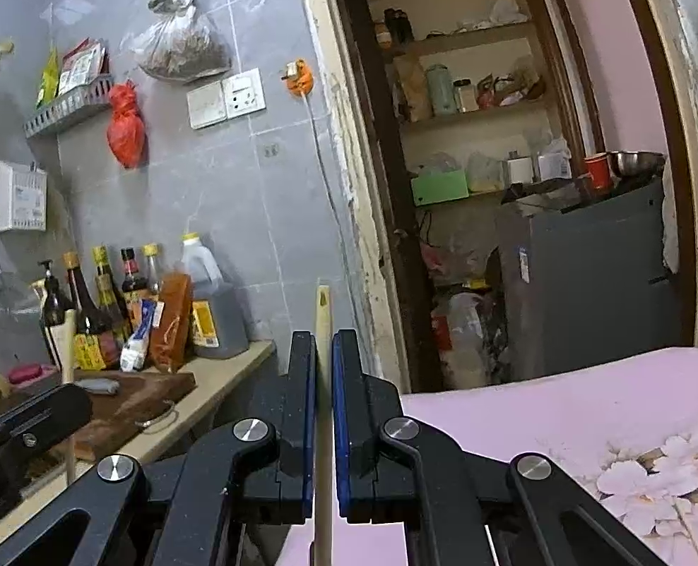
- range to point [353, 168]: 78.5 centimetres
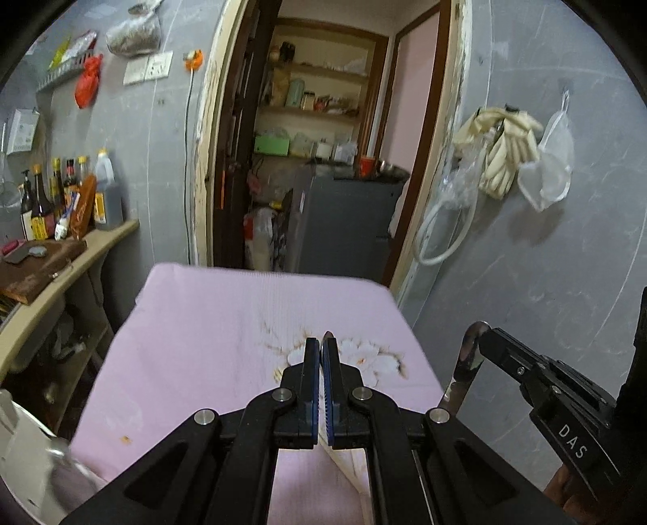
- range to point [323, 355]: 11.1 centimetres
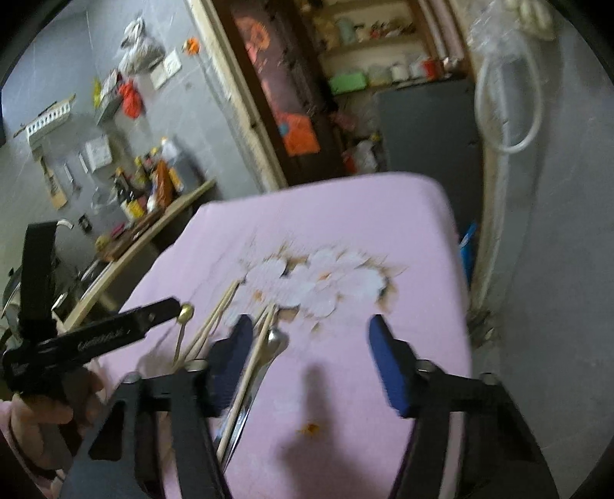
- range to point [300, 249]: 27.6 centimetres
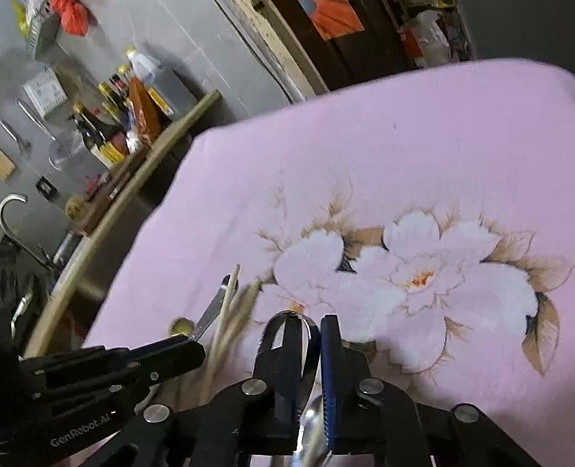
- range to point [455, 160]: 17.2 centimetres
